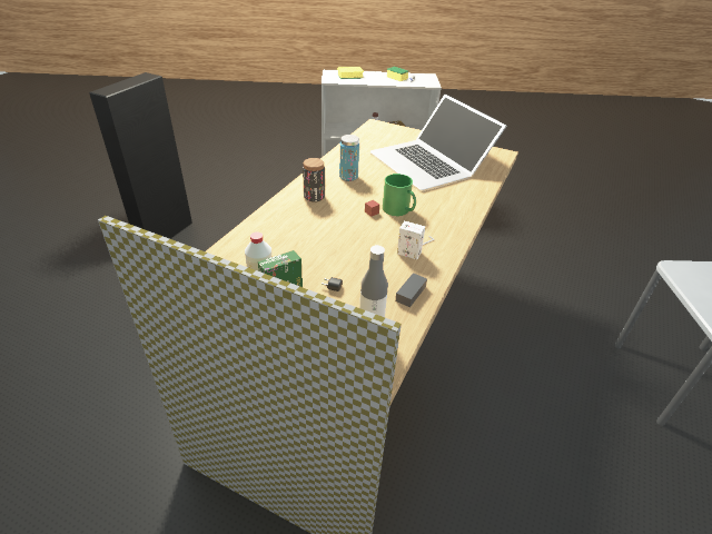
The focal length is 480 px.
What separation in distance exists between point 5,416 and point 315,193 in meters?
1.378

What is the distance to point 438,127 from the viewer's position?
189.0cm

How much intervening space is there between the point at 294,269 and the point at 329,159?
855 mm

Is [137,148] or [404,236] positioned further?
[137,148]

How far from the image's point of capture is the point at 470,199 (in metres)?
1.634

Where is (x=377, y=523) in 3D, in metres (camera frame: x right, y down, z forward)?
(0.067, 0.793, 1.498)

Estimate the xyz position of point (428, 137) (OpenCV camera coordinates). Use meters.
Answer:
(0.288, -0.513, 1.915)

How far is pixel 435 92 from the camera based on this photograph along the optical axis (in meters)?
2.334

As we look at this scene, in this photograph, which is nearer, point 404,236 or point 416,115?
point 404,236

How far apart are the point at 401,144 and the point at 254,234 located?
95.5 centimetres

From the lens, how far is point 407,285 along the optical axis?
123.5 cm

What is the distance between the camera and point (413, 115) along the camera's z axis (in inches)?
99.58

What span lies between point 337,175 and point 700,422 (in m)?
1.649

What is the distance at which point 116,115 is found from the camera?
205.6 centimetres

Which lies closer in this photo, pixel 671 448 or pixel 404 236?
pixel 404 236

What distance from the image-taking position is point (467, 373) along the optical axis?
6.460ft

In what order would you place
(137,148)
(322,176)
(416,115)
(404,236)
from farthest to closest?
(416,115), (137,148), (322,176), (404,236)

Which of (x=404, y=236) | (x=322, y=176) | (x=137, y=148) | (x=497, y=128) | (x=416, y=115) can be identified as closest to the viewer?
(x=404, y=236)

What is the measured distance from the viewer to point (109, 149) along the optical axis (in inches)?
85.43

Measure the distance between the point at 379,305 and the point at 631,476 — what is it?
123.1cm

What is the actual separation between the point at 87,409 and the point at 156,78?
1440 millimetres

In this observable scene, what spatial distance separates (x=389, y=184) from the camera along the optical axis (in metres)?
1.553

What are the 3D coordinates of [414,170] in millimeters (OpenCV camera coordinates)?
(212, -349, 1755)
